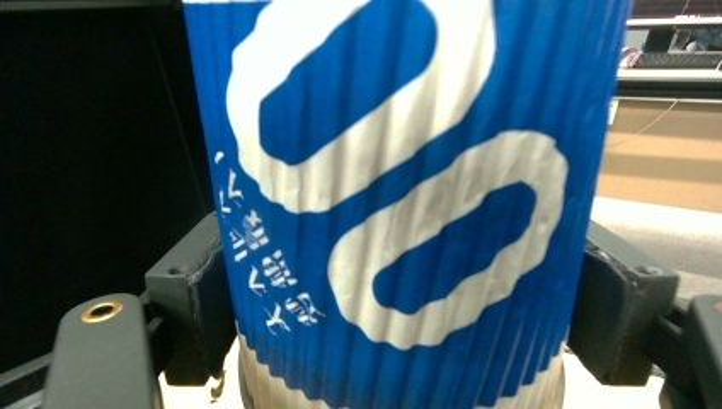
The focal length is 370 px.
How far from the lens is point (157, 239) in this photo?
107.8 centimetres

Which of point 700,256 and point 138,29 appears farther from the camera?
point 700,256

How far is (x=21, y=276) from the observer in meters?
0.80

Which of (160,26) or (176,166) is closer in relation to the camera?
(160,26)

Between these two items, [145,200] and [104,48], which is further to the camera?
[145,200]

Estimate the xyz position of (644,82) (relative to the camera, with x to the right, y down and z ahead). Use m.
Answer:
(0.619, -0.264, 0.799)

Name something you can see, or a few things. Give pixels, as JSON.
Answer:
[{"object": "blue cup", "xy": [409, 196]}]

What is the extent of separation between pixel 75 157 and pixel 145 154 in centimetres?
17.8

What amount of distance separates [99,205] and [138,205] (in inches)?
4.10

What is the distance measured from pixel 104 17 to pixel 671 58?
165.6 cm

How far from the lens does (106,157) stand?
0.92m

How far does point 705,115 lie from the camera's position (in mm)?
1077

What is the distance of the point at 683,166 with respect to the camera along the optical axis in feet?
3.79

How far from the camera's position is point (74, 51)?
2.682ft

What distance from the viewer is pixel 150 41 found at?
0.98 meters

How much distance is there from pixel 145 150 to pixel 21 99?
0.29 meters

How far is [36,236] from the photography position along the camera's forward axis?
811mm

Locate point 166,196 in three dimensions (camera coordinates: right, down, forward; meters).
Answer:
(-0.572, -0.021, 1.088)
